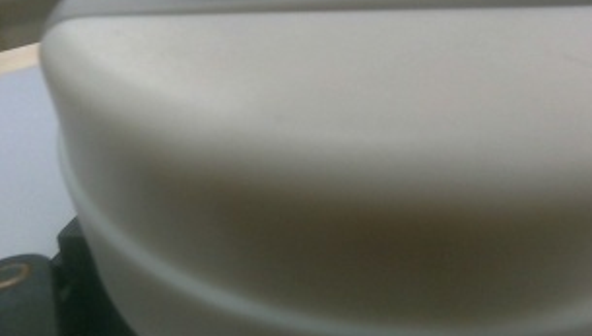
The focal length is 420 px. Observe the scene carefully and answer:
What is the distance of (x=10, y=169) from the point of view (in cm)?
21.9

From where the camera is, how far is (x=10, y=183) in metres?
0.211

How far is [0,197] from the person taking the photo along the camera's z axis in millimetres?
204

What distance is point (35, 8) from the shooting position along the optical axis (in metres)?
1.258

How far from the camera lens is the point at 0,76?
29.7 centimetres

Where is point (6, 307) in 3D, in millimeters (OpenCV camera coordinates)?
(-41, 20, 61)

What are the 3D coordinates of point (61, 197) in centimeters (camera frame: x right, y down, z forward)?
(-11.3, 1.4, 20.4)

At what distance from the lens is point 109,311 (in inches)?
3.09

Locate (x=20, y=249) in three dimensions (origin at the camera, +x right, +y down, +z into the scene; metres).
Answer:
(-0.116, 0.034, 0.180)

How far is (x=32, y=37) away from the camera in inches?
50.71

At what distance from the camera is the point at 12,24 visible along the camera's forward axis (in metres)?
1.233

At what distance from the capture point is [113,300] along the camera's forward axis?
0.260ft
